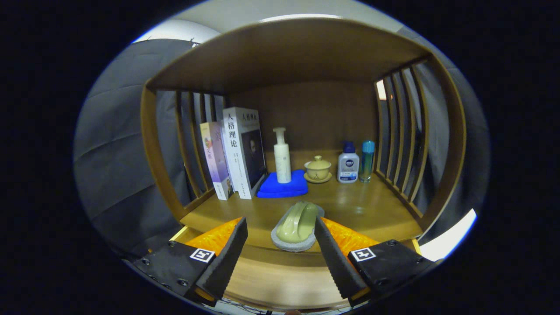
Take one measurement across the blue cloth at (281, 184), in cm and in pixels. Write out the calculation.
Real size ~ 12.8 cm
Edge pixels: (260, 187), (306, 181)
Size in pixels = sqrt((306 - 260)**2 + (187 - 181)**2) = 46 px
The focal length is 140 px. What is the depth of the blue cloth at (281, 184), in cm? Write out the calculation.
Depth = focal length * real size / size in pixels = 140 * 12.8 / 46 = 39.0 cm
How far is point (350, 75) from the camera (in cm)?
31.4
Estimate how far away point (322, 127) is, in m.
0.449
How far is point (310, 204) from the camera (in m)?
0.241
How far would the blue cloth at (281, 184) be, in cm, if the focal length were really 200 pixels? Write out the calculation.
Depth = focal length * real size / size in pixels = 200 * 12.8 / 46 = 55.7 cm
